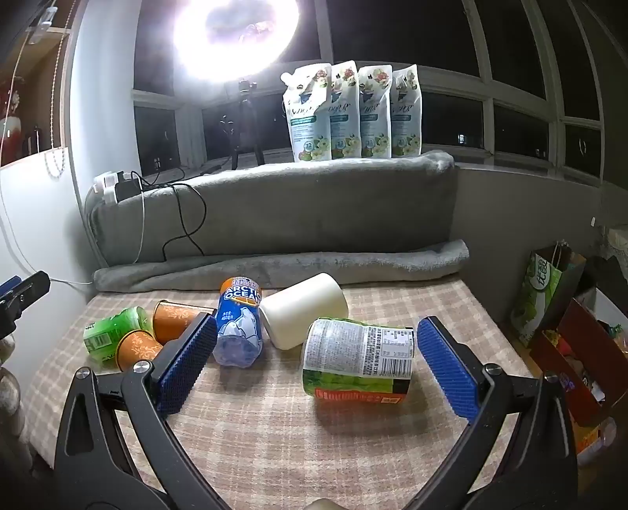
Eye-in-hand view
**If I'm looking through this camera, how far away is the grey blanket located at <314, 204>? (in meters) Reply in plain English.**
0.404 meters from the camera.

**Where along the depth axis is the plain cream cup located at <304, 310>, counting from the camera? (in meters) Reply in plain English.**
Depth: 0.270 meters.

**Please report the distance between the lens and the green canister located at <359, 361>. (in meters) Reply in plain English.**
Roughly 0.183 meters from the viewpoint.

**I wonder if the spot at <283, 128> is further away from the camera than the spot at <343, 335>.**
yes

**How far is the spot at <332, 243> from where the picture was taken? (in meters) Reply in plain English.**
About 0.433 meters from the camera.

**What depth does the camera see the spot at <506, 126> at? (in meters) Reply in plain English.**
Maybe 0.949 meters.

**What's the camera's distance to the spot at <141, 179>? (in meters) Reply in plain English.**
I'd estimate 0.425 meters.

